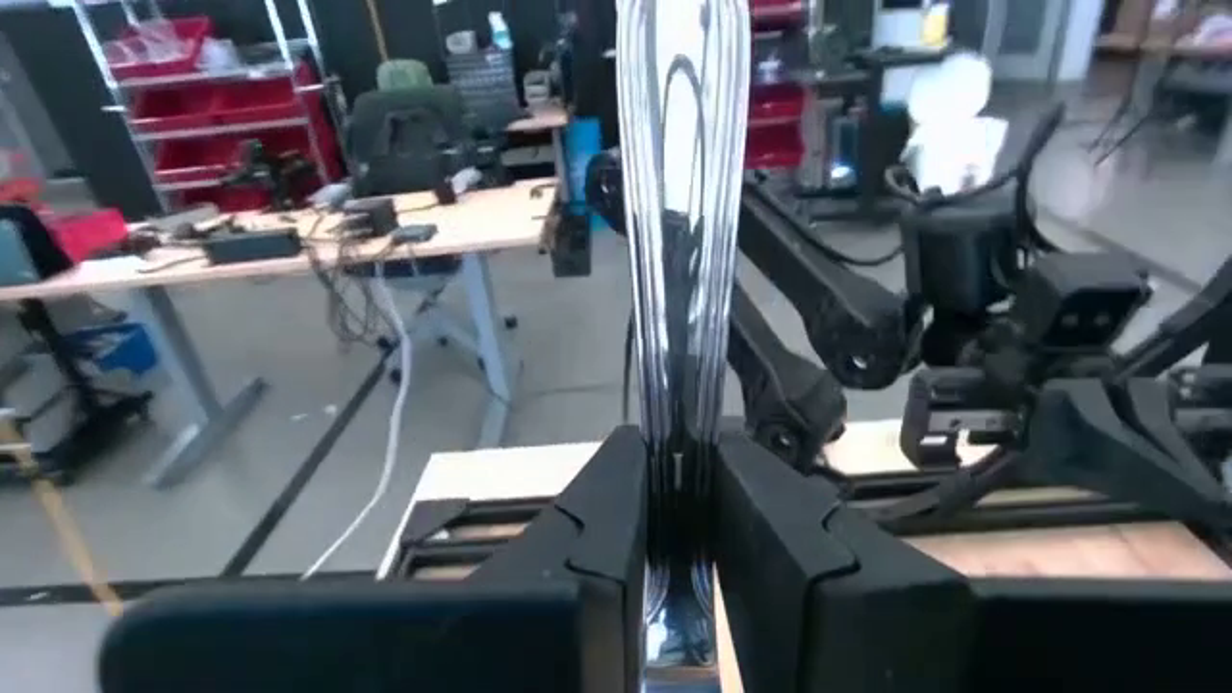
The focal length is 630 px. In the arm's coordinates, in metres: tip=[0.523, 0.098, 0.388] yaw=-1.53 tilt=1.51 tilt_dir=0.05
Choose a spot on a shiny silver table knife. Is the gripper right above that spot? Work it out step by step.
Shiny silver table knife: pixel (678, 230)
Going straight down, the gripper lands at: (678, 460)
Offset right in the picture ~ 0.003 m
Offset up in the picture ~ -0.003 m
Picture right, in the arm's axes = (cos(yaw), sin(yaw)) = (cos(-1.53), sin(-1.53)) = (0.041, -0.999)
Picture up, in the arm's axes = (-sin(yaw), cos(yaw)) = (0.999, 0.041)
Move = offset right * picture right + offset up * picture up = 0.003 * (0.041, -0.999) + (-0.003) * (0.999, 0.041) = (-0.003, -0.003) m
Target = tip + move = (0.523, 0.098) + (-0.003, -0.003) = (0.520, 0.095) m
Distance to move = sqrt((-0.003)**2 + (-0.003)**2) = 0.004 m
Lined up (within 0.02 m)? 0.004 < 0.02, so yes
